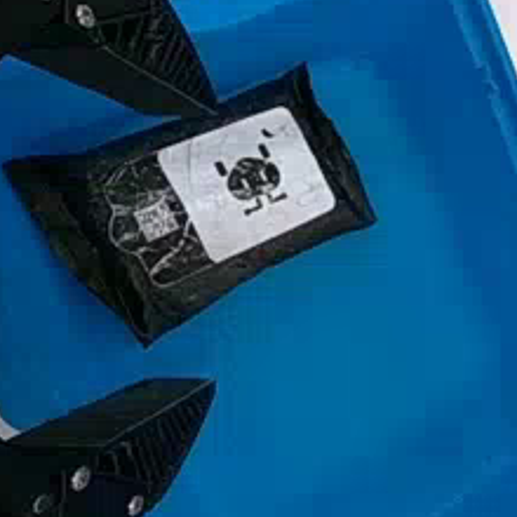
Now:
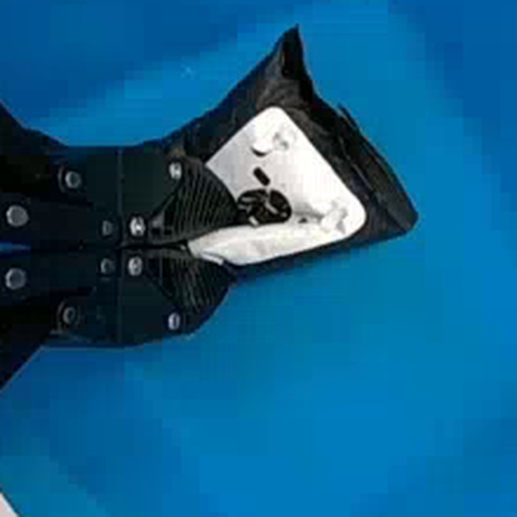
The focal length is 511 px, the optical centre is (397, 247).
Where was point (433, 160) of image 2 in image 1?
[398, 208]
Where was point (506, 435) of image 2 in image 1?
[434, 441]
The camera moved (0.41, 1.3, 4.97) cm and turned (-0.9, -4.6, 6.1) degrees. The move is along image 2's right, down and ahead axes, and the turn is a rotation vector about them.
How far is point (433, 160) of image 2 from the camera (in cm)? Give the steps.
Match in image 1: (398, 208)
Lens distortion: small
With the camera's turn undone = (398, 208) rotated by (0.9, 4.6, -6.1) degrees = (434, 198)
Disparity in y = 198 - 160 = 38 px
Pixels from centre = 198 - 247 = -49 px
Depth = (focal length * move down - pixels from centre * move ahead) / disparity = (511 * 1.3 - (-49) * 4.97) / 38 = (664.3 - (-243.53)) / 38 = 907.83 / 38 = 23.9 cm
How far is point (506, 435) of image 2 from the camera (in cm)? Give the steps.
Match in image 1: (434, 441)
Lens distortion: small
With the camera's turn undone = (434, 441) rotated by (0.9, 4.6, -6.1) degrees = (495, 427)
Disparity in x = 495 - 506 = -11 px
Pixels from centre = 495 - 397 = 98 px
Depth = (focal length * move right - pixels from centre * move ahead) / disparity = (511 * 0.41 - 98 * 4.97) / (-11) = (209.51 - 487.06) / (-11) = -277.55 / (-11) = 25.2 cm
